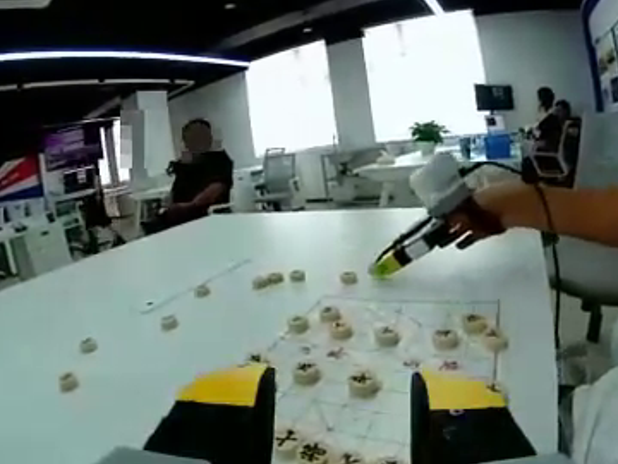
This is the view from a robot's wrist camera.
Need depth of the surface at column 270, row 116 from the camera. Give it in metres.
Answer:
Around 5.659 m.
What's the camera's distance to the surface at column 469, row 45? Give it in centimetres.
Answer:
Roughly 392.3 cm.
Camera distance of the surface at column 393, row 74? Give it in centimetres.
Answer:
Around 451.6 cm.
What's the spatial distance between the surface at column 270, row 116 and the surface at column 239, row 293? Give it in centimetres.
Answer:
Looks like 546.0 cm.
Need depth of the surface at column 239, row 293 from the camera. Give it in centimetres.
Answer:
Close to 59.3 cm.
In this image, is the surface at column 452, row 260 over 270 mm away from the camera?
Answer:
Yes
